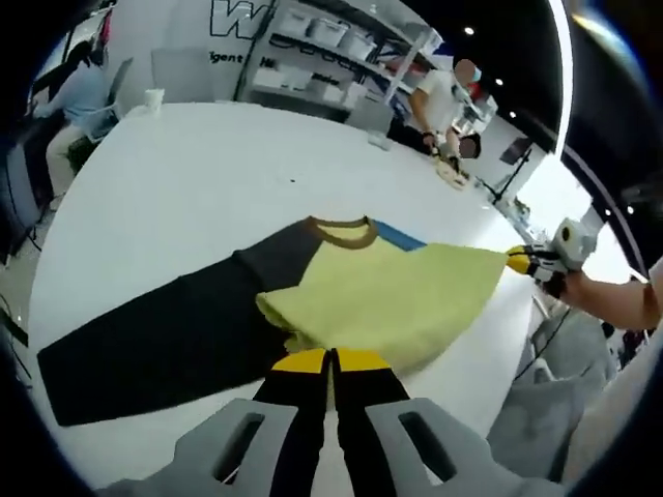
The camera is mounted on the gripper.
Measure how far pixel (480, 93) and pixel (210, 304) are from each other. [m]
5.776 meters
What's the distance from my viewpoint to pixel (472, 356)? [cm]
29.1 centimeters
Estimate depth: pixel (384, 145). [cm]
92.6 centimeters
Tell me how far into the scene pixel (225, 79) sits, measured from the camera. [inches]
61.3 inches
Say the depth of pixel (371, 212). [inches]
17.8 inches
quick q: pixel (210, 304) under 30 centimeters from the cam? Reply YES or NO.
YES
